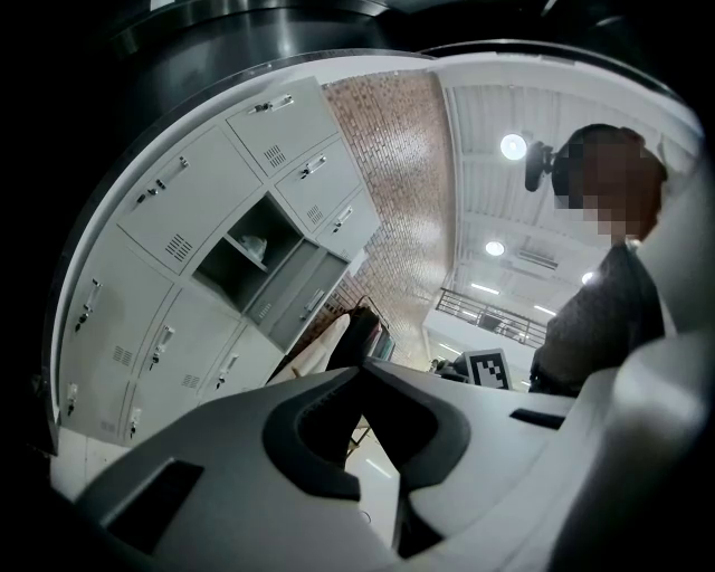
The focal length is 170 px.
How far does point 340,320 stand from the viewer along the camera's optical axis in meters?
1.362

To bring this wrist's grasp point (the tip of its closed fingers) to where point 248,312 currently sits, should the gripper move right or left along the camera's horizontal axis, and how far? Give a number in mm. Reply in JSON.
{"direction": "left", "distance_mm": 456}

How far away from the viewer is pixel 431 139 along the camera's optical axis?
6.938 ft

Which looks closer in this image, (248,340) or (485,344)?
(248,340)

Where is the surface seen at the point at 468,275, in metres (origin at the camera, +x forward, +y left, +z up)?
(5.343, -3.877, 0.328)

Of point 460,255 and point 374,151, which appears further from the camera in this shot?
point 460,255

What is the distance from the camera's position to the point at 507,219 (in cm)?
323.8

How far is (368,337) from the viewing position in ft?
4.664

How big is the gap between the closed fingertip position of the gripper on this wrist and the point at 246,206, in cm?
64.1

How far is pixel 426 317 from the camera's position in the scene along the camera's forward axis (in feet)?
15.348

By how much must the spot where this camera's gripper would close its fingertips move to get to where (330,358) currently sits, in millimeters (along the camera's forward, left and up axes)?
(1221, 248, -562)

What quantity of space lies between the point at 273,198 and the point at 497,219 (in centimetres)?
501.2

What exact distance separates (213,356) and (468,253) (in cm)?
629.9

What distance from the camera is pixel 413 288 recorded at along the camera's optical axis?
10.375ft

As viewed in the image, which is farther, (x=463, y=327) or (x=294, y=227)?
(x=463, y=327)

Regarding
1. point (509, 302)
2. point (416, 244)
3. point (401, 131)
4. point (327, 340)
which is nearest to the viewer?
point (327, 340)

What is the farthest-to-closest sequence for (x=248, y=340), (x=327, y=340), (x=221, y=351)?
(x=327, y=340), (x=248, y=340), (x=221, y=351)

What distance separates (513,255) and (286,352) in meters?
5.677

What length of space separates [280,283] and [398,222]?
1.806 m

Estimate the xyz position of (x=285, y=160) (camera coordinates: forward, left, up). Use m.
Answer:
(0.528, 0.281, 0.477)

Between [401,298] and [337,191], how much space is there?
7.760 ft

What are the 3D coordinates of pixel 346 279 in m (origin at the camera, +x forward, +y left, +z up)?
(1.650, 0.119, 0.047)

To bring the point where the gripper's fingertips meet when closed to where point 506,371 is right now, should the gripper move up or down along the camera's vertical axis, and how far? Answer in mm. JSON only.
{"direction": "down", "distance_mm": 55}

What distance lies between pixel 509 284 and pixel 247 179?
22.115 ft

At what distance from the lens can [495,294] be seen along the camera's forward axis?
483.5 centimetres

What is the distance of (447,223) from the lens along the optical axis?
3806mm

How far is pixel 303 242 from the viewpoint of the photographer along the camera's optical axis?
0.712 meters
